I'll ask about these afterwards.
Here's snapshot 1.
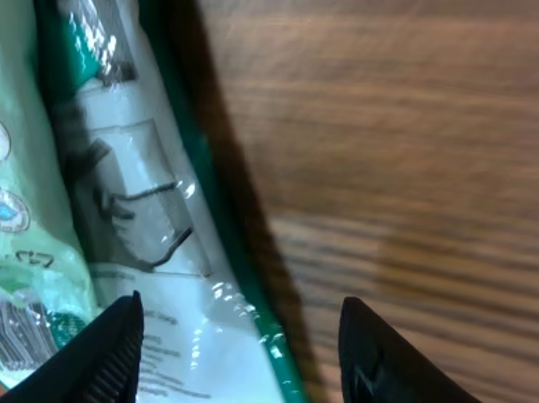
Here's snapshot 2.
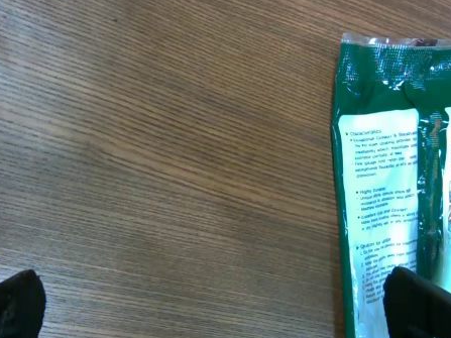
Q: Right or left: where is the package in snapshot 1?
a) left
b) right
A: a) left
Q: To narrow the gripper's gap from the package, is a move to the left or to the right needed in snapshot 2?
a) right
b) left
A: a) right
